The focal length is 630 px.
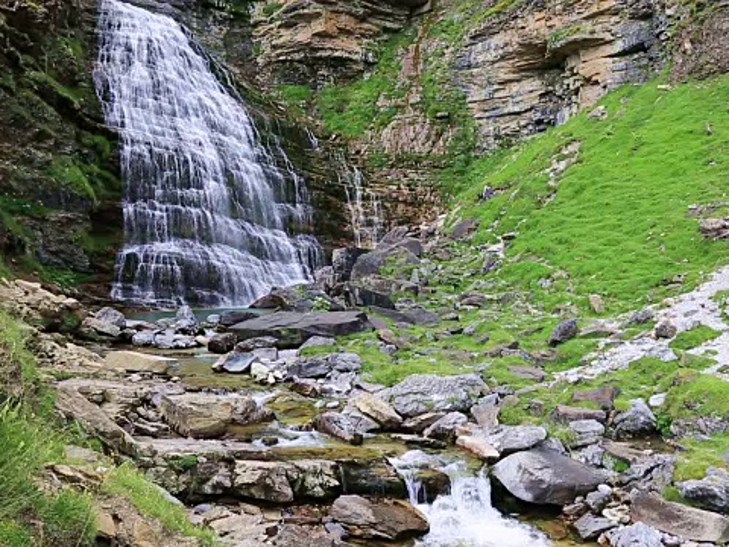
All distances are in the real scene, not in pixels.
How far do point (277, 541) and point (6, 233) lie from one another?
1579cm

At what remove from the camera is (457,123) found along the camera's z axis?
3783 cm

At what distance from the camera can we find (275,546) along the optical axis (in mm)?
6318

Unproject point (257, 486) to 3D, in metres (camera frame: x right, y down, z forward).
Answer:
(-1.27, 2.54, 7.49)

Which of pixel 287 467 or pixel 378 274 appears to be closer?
pixel 287 467

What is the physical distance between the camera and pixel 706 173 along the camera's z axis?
20.2m

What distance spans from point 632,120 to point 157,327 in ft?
66.7

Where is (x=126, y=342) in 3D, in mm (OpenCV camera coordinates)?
(-6164, 1793, 16389)

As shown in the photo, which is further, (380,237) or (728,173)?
(380,237)

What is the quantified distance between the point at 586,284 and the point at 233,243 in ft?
48.3

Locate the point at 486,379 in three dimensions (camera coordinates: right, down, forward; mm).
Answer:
(2364, 2040, 12107)

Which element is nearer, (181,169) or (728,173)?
(728,173)

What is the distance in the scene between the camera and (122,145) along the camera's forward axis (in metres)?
25.7

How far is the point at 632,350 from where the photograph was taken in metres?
12.4

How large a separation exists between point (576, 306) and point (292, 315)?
7755mm

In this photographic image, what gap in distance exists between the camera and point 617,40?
30526mm

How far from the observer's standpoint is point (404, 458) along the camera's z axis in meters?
8.95

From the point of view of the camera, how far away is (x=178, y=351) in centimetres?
1580

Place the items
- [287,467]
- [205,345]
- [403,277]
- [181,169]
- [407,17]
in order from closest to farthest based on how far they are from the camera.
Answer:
[287,467]
[205,345]
[403,277]
[181,169]
[407,17]

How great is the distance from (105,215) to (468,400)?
703 inches

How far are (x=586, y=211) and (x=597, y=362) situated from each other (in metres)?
10.7

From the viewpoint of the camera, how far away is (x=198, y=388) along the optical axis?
11.9 m

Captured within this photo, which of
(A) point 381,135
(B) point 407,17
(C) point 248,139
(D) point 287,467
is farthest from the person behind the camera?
(B) point 407,17
